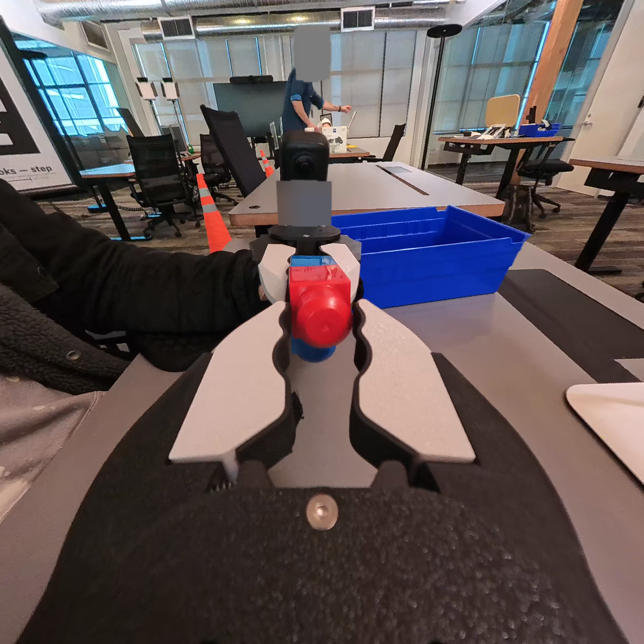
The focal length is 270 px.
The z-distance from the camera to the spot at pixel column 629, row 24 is 3.5m.
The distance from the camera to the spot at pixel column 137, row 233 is 3.2m.
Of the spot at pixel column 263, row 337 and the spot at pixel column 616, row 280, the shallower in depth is the spot at pixel column 263, row 337.
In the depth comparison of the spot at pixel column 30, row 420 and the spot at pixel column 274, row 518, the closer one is the spot at pixel column 274, row 518.
